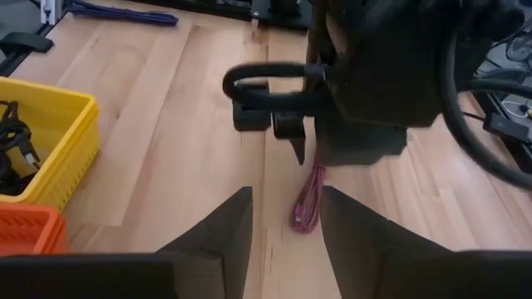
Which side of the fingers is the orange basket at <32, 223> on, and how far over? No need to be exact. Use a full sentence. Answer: The lateral offset of the orange basket from the gripper fingertips is 18 centimetres to the left.
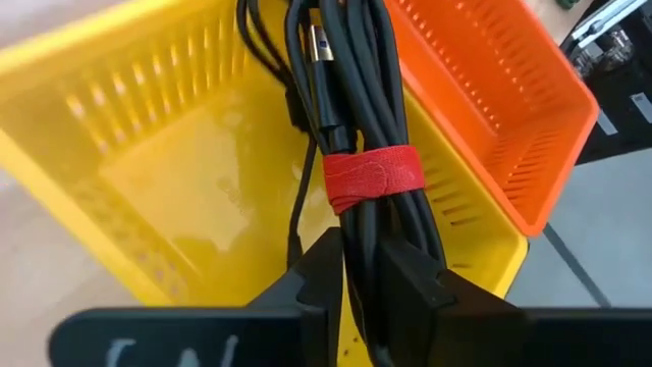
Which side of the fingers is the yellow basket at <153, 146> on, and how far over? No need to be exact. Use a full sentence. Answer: The lateral offset of the yellow basket at <153, 146> from the gripper fingertips is 9 centimetres to the left.
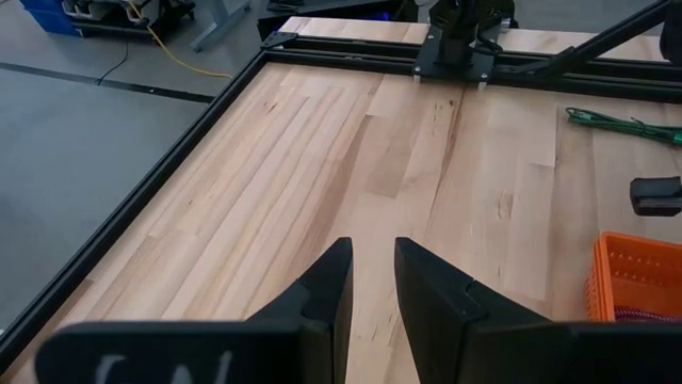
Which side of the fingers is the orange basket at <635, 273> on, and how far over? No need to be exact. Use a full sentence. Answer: The lateral offset of the orange basket from the gripper fingertips is 27 centimetres to the right.
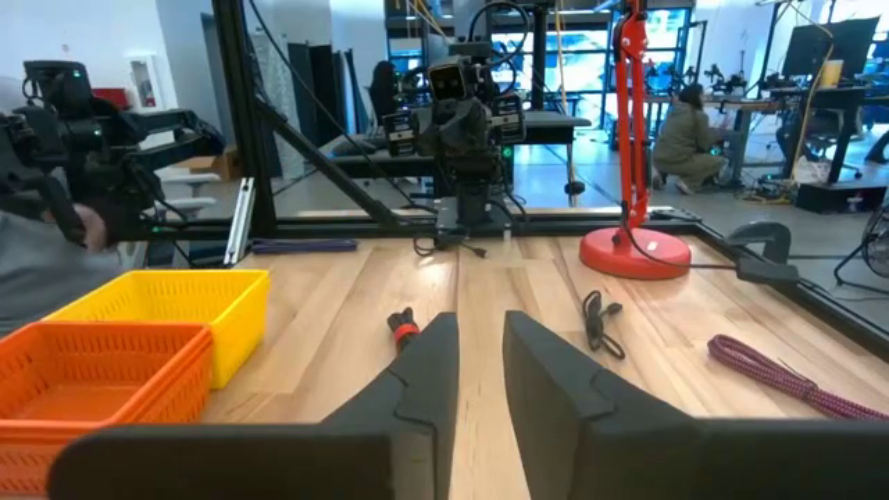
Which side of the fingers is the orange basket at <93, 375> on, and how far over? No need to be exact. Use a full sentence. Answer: The lateral offset of the orange basket at <93, 375> from the gripper fingertips is 30 centimetres to the left.
